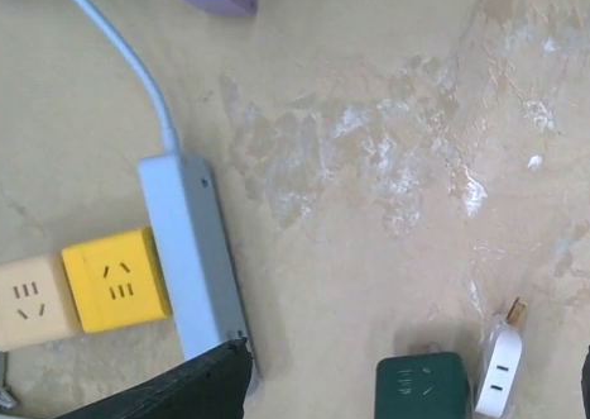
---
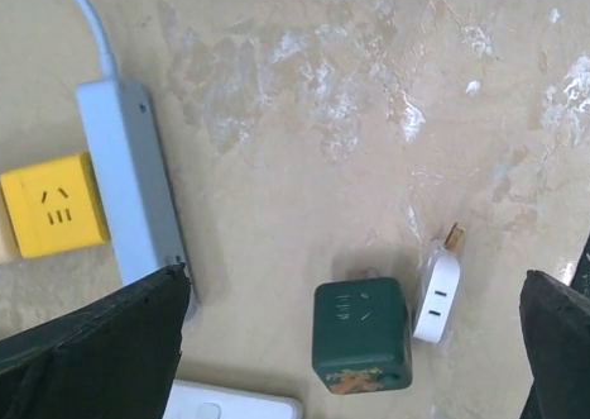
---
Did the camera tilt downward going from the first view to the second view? yes
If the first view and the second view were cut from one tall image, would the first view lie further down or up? up
